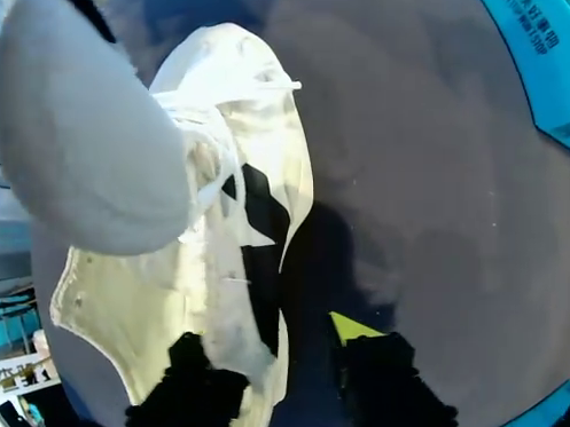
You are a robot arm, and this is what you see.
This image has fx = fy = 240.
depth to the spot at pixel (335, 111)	17 cm
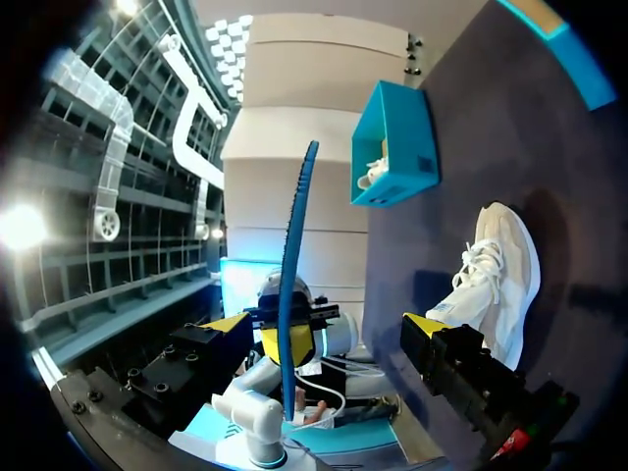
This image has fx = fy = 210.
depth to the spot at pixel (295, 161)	168 cm
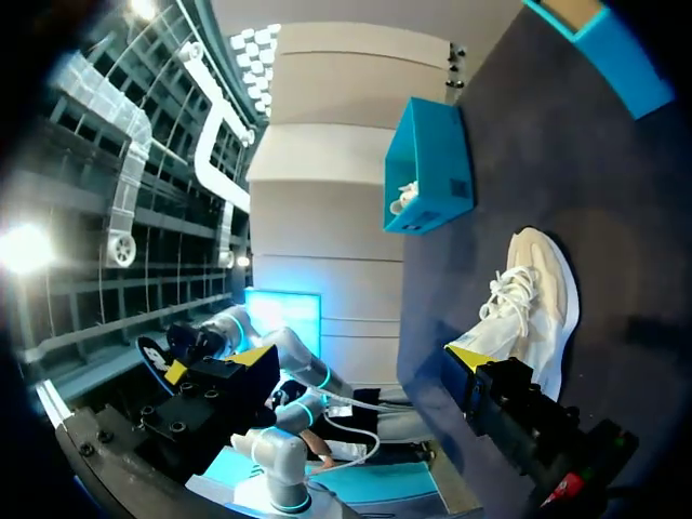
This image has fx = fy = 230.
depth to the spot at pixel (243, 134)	496 cm
